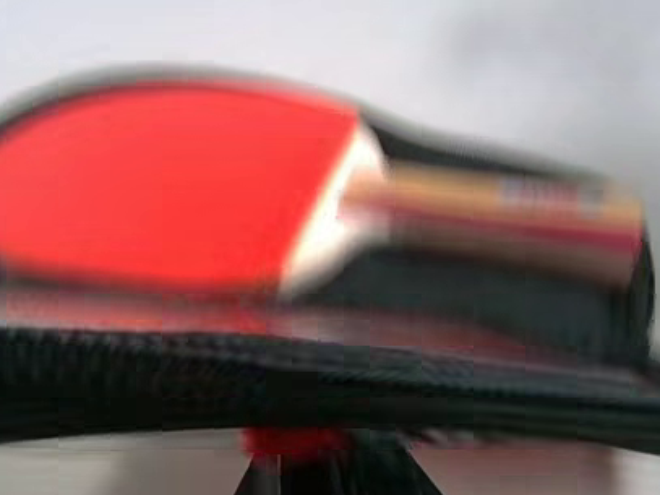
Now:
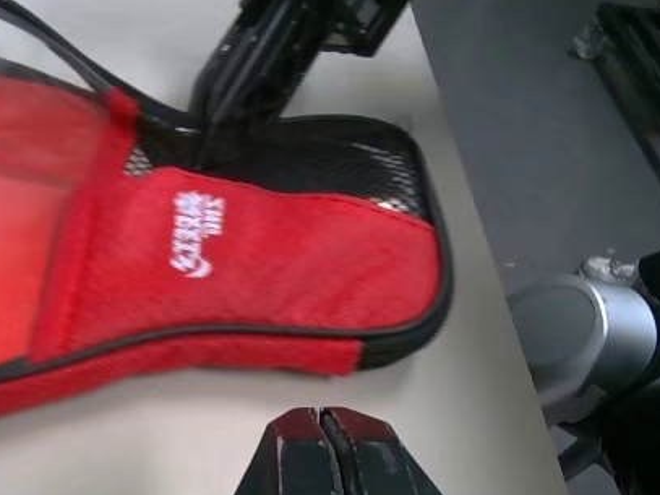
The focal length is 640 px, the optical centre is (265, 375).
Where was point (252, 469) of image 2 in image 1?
on the gripper
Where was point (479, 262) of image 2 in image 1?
out of view
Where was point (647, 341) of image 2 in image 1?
out of view
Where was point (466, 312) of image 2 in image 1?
out of view
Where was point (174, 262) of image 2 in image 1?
moved
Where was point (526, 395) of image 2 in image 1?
out of view
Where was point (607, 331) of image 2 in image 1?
out of view
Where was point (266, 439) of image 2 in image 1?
on the gripper
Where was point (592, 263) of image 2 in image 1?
out of view
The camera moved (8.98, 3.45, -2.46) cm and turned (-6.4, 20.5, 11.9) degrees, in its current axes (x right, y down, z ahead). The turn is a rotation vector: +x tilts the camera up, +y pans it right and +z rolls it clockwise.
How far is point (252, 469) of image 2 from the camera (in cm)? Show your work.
Same point in image 1: it moves with the camera, so can't triangulate
Estimated depth ~ 7.9 cm
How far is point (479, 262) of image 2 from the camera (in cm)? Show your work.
Same point in image 1: out of view, so can't triangulate
Estimated depth ~ 23.4 cm
